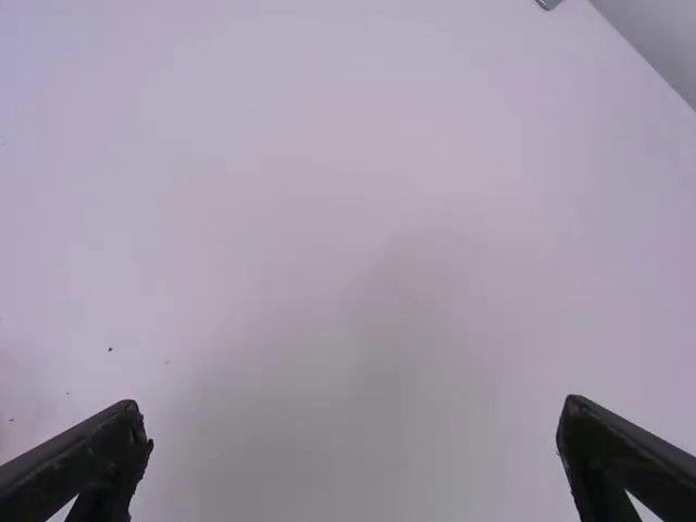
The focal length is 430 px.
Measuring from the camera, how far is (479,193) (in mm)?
215

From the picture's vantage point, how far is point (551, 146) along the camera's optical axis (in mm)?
230

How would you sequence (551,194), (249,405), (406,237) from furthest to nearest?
(551,194), (406,237), (249,405)

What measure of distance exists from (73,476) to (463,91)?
0.227 metres

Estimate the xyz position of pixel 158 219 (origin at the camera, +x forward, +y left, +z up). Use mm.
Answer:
(180, 81, 20)

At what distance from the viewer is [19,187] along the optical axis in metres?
0.171

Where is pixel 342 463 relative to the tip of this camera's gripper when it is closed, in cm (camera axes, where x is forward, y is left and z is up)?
(8.2, 0.4, -4.7)

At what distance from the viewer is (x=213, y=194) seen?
0.187 meters

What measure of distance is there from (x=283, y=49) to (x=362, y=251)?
0.107m

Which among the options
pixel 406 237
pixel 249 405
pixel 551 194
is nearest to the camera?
pixel 249 405

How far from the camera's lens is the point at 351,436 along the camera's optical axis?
179mm

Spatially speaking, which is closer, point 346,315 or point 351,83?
point 346,315

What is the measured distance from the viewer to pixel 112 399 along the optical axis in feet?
0.537

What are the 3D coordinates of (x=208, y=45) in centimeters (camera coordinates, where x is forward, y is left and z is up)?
(20.0, 6.7, 10.4)

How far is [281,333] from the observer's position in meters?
0.182

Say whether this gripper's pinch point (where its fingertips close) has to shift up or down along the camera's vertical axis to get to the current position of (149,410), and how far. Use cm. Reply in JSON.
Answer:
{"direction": "down", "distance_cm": 2.2}

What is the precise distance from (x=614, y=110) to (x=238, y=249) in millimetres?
226

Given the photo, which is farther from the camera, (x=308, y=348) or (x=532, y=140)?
(x=532, y=140)

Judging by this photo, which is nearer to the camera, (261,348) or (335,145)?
(261,348)

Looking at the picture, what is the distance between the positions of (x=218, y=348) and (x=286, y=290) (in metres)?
0.037

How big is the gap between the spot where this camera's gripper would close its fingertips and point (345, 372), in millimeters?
90

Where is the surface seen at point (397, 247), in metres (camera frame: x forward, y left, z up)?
(0.200, -0.022, 0.009)

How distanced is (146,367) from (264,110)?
12.4 cm

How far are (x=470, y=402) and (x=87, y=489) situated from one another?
0.507 feet

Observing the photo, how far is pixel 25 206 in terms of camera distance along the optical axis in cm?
17.0

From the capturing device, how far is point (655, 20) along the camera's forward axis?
26.5 centimetres

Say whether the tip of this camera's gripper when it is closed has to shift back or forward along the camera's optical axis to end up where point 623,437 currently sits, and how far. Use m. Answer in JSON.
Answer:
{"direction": "back", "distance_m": 0.022}
